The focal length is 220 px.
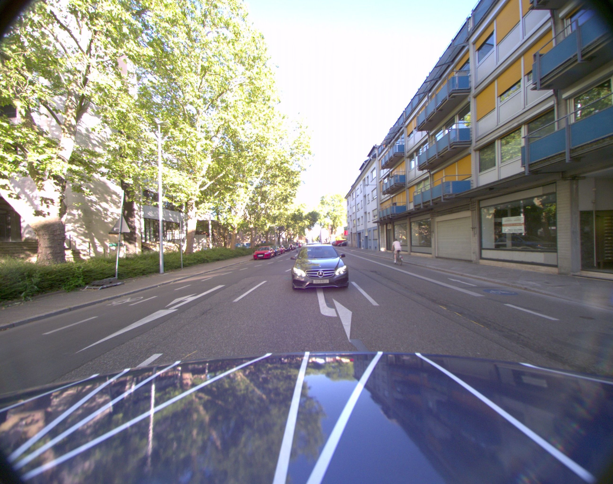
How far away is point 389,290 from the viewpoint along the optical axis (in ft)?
23.8

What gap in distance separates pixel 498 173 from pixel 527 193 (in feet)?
5.95

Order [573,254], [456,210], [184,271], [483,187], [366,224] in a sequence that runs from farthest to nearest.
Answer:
[366,224], [184,271], [456,210], [483,187], [573,254]

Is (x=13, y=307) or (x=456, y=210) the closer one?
(x=13, y=307)

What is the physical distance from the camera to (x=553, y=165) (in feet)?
21.1

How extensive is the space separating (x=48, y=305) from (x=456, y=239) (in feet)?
60.5

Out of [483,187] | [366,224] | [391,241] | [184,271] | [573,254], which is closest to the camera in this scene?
[573,254]

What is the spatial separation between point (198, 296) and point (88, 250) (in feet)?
50.2

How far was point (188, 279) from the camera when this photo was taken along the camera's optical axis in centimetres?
1156

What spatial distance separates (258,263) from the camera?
61.9 ft

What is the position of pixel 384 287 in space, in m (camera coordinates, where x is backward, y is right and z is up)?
(-7.73, 2.77, -1.55)

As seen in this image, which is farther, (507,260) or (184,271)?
(184,271)

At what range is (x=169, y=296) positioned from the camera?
7667mm

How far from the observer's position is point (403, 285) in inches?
312

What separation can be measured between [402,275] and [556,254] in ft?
17.0

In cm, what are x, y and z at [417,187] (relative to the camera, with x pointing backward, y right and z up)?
(-1787, 911, 468)

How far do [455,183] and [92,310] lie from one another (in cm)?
1608

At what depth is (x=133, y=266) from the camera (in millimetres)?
11280

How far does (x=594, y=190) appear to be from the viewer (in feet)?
23.3

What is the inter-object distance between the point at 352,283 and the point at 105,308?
8.24m

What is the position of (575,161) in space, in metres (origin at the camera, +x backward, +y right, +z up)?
(-5.88, 7.32, 2.26)

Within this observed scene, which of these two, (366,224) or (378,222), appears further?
(366,224)

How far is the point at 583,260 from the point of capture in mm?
7108
